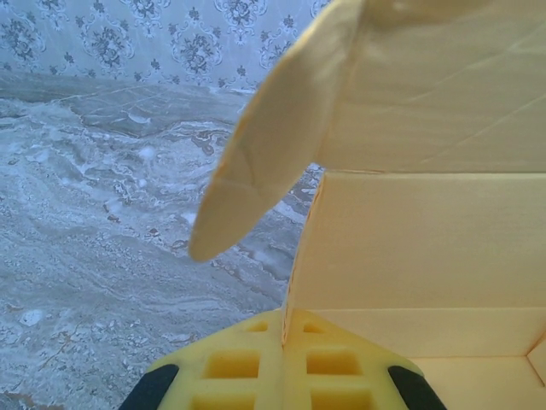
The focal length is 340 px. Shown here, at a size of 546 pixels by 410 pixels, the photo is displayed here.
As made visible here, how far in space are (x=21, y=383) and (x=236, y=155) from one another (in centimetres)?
18.3

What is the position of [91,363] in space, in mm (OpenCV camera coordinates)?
(-95, 81, 169)

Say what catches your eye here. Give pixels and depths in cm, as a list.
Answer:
- paper box (426, 248): 10.0 cm

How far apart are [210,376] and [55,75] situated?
0.506 meters

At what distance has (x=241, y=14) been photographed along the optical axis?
40.6 cm

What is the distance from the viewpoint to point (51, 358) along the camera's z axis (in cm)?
16.9

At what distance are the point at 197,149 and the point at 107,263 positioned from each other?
148 millimetres

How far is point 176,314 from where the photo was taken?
19.3 cm

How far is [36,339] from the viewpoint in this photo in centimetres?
17.6

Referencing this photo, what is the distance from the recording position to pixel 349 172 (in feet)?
0.253

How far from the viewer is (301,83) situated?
0.170 ft

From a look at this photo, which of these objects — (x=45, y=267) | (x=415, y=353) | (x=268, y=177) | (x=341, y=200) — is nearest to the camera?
(x=268, y=177)

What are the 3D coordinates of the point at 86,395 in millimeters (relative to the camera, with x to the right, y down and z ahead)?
(-91, 90, 158)

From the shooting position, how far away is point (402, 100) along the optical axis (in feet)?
0.204

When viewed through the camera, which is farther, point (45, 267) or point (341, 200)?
point (45, 267)

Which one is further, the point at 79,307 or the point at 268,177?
the point at 79,307

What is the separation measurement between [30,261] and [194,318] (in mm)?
117

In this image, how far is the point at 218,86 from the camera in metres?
0.461
